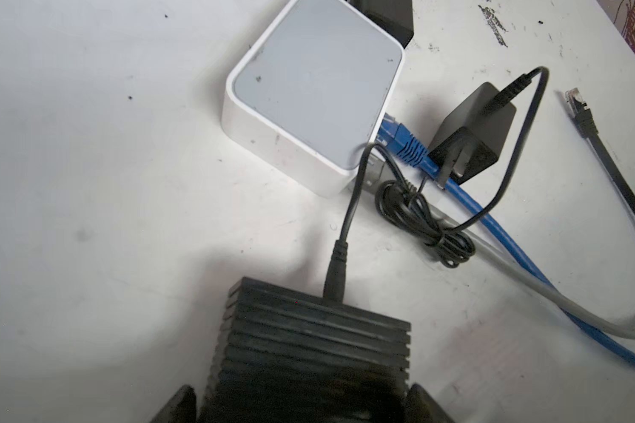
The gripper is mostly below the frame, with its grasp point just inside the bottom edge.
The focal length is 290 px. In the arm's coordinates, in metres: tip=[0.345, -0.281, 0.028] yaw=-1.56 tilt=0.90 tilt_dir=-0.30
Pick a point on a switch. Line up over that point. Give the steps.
Switch: pixel (312, 352)
Spot straight below the gripper: (296, 400)
Error right in the image ≈ 0.001 m
Error up in the image ≈ 0.013 m
Image right, in the arm's axes = (cos(yaw), sin(yaw)) = (cos(-1.56), sin(-1.56)) = (0.011, -1.000)
Image up, in the arm's axes = (-sin(yaw), cos(yaw)) = (1.000, 0.011)
Move = error right × image right + error up × image up = 0.001 × (0.011, -1.000) + 0.013 × (1.000, 0.011) = (0.013, -0.001) m
Target = tip + move = (0.345, -0.281) + (0.013, -0.001) = (0.358, -0.282) m
Distance to move = √(0.013² + (-0.001)²) = 0.013 m
Lined up already (within 0.02 m)? 0.013 < 0.02, so yes
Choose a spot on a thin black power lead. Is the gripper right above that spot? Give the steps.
Thin black power lead: pixel (336, 268)
Spot straight below the gripper: (296, 400)
Error right in the image ≈ 0.016 m
Error up in the image ≈ 0.043 m
Image right, in the arm's axes = (cos(yaw), sin(yaw)) = (cos(-1.56), sin(-1.56)) = (0.011, -1.000)
Image up, in the arm's axes = (-sin(yaw), cos(yaw)) = (1.000, 0.011)
Move = error right × image right + error up × image up = 0.016 × (0.011, -1.000) + 0.043 × (1.000, 0.011) = (0.043, -0.016) m
Target = tip + move = (0.345, -0.281) + (0.043, -0.016) = (0.388, -0.297) m
Distance to move = √(0.043² + (-0.016)²) = 0.046 m
Lined up (within 0.02 m)? 0.046 ≥ 0.02, so no
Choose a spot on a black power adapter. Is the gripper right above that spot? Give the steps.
Black power adapter: pixel (471, 131)
Spot straight below the gripper: (296, 400)
Error right in the image ≈ 0.087 m
Error up in the image ≈ 0.111 m
Image right, in the arm's axes = (cos(yaw), sin(yaw)) = (cos(-1.56), sin(-1.56)) = (0.011, -1.000)
Image up, in the arm's axes = (-sin(yaw), cos(yaw)) = (1.000, 0.011)
Move = error right × image right + error up × image up = 0.087 × (0.011, -1.000) + 0.111 × (1.000, 0.011) = (0.112, -0.086) m
Target = tip + move = (0.345, -0.281) + (0.112, -0.086) = (0.457, -0.367) m
Distance to move = √(0.112² + (-0.086)²) = 0.141 m
Lined up (within 0.02 m)? 0.141 ≥ 0.02, so no
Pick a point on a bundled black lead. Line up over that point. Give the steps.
Bundled black lead: pixel (422, 220)
Spot straight below the gripper: (296, 400)
Error right in the image ≈ 0.060 m
Error up in the image ≈ 0.066 m
Image right, in the arm's axes = (cos(yaw), sin(yaw)) = (cos(-1.56), sin(-1.56)) = (0.011, -1.000)
Image up, in the arm's axes = (-sin(yaw), cos(yaw)) = (1.000, 0.011)
Move = error right × image right + error up × image up = 0.060 × (0.011, -1.000) + 0.066 × (1.000, 0.011) = (0.067, -0.059) m
Target = tip + move = (0.345, -0.281) + (0.067, -0.059) = (0.412, -0.340) m
Distance to move = √(0.067² + (-0.059)²) = 0.089 m
Lined up already (within 0.02 m)? 0.089 ≥ 0.02, so no
